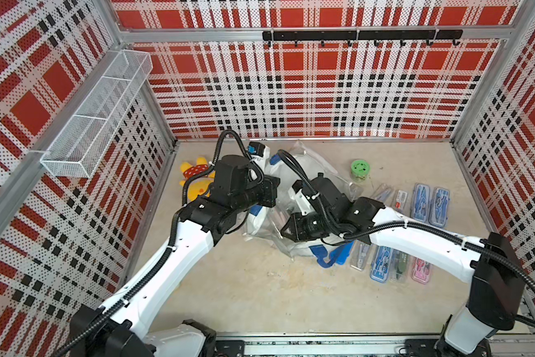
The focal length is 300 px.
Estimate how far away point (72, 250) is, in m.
0.743
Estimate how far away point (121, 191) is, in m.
0.948
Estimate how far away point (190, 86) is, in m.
1.084
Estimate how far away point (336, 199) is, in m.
0.618
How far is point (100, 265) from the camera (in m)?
0.848
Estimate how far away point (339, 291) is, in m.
0.859
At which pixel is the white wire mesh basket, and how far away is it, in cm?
(77, 150), 69.5 cm
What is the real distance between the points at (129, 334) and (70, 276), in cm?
48.8
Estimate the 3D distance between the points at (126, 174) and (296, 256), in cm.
63.8
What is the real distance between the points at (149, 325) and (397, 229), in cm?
41.8
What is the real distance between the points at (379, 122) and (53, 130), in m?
1.050
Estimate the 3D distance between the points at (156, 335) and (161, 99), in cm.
84.6
